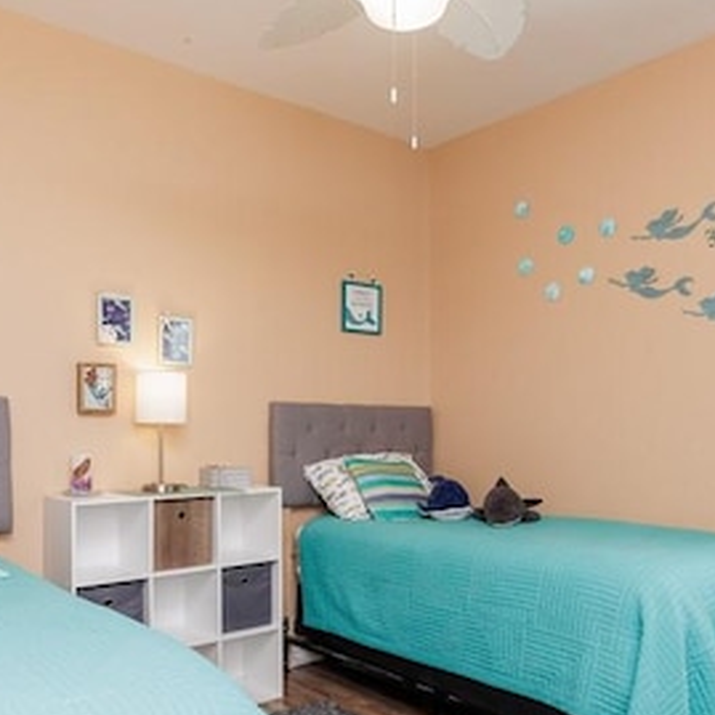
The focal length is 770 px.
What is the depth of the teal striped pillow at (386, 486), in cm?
361.3
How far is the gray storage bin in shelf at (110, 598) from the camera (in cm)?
290.4
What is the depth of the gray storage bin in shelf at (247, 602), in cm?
322.7
